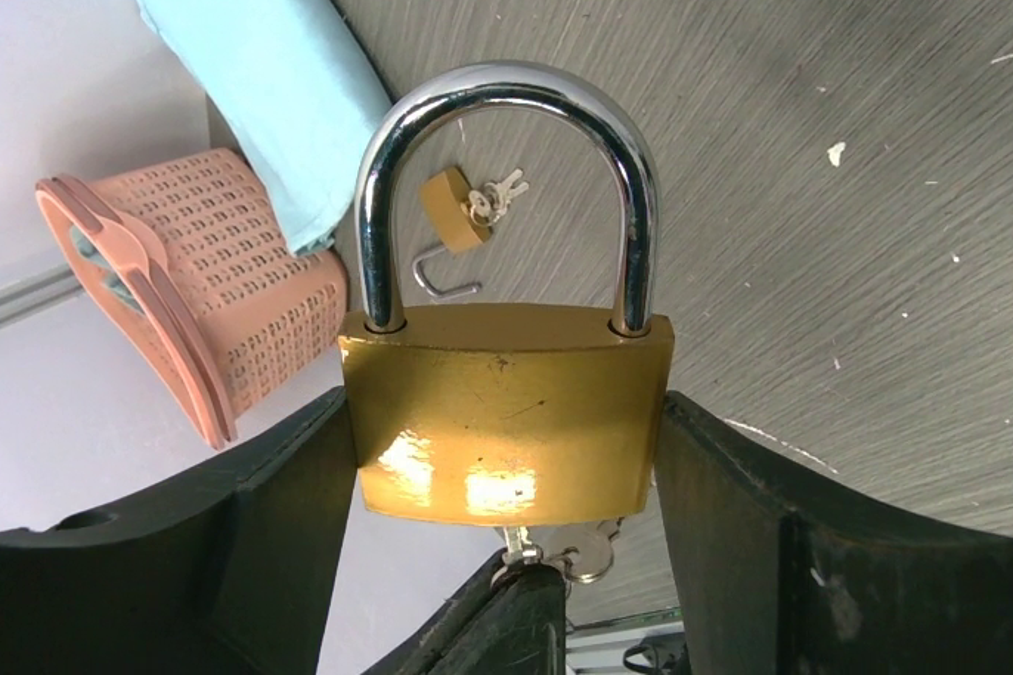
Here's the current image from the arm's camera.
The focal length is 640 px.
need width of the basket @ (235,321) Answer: approximately 0.253 m
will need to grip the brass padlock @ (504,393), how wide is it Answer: approximately 0.054 m
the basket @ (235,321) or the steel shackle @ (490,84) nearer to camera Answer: the steel shackle
